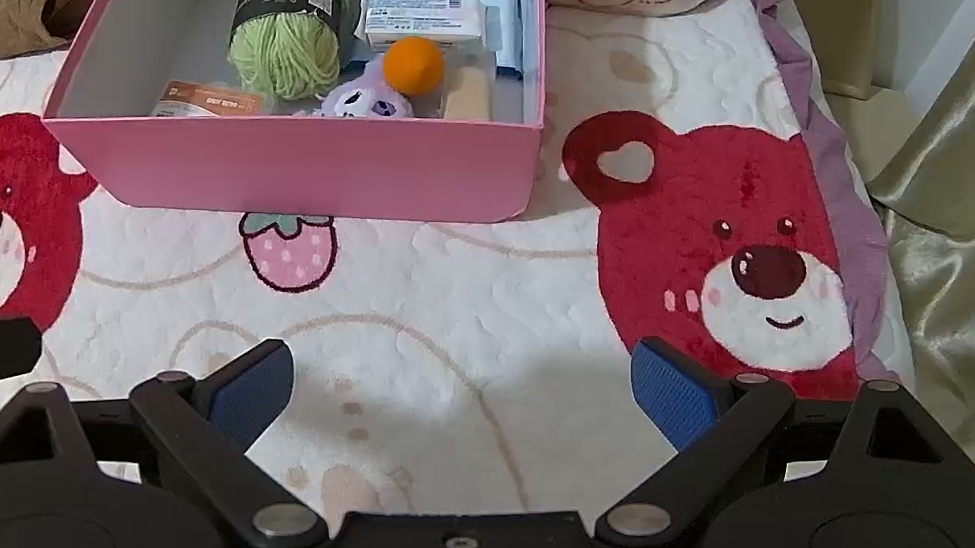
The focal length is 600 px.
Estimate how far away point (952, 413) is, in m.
0.472
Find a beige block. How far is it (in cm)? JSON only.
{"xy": [469, 93], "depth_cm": 36.6}
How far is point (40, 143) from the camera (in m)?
0.393
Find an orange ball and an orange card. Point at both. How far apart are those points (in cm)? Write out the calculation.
Orange ball: at (414, 65), depth ≈ 35.9 cm
Orange card: at (207, 99), depth ≈ 36.4 cm
Gap in the image plane ≈ 13.8 cm
Depth gap = 36.4 − 35.9 = 0.5 cm
Total distance = √(gap in the image plane² + depth gap²) = √(13.8² + 0.5²) = 13.8 cm
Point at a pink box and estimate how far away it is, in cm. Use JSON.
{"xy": [324, 170], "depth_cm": 31.0}
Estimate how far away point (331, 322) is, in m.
0.330
